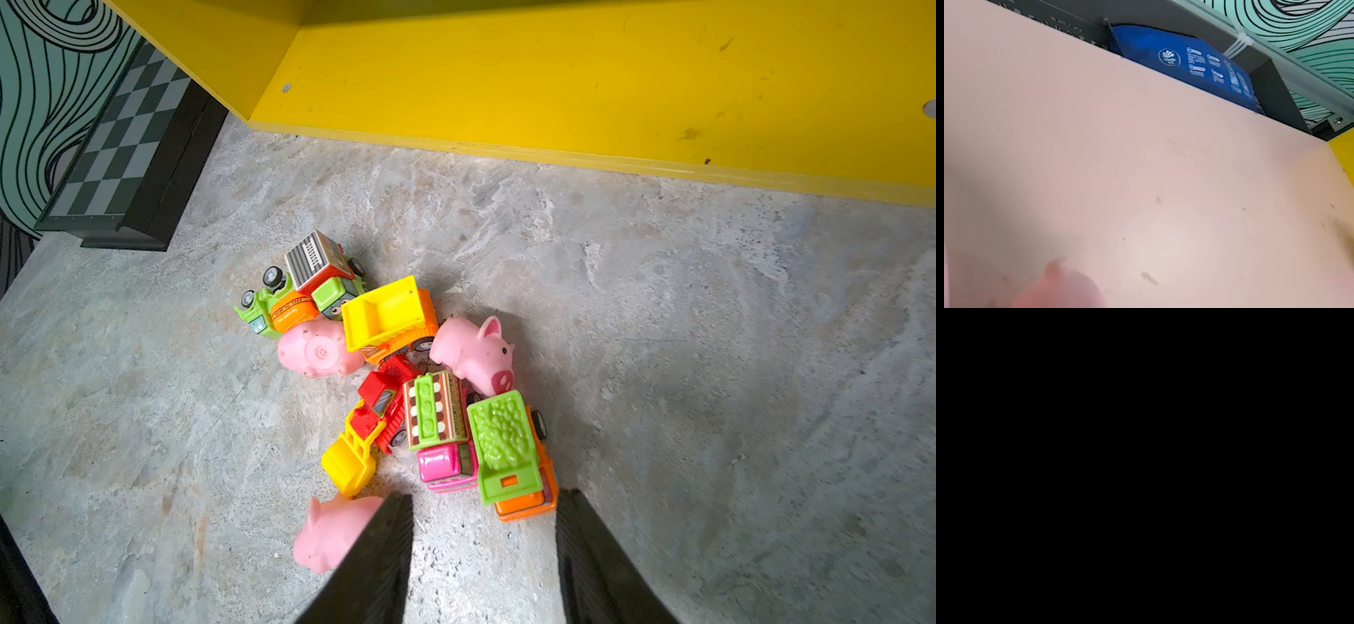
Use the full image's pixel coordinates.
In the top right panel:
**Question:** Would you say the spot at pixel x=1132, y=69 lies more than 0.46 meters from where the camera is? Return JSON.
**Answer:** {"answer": false}

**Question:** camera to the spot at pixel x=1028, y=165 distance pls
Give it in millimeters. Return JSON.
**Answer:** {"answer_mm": 145}

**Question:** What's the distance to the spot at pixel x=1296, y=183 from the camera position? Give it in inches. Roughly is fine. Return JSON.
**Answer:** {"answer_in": 13}

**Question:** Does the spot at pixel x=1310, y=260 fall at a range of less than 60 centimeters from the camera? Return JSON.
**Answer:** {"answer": true}

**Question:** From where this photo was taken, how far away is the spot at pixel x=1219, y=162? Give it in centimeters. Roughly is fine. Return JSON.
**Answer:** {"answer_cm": 26}

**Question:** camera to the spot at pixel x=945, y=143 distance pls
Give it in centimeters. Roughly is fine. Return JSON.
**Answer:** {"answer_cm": 12}

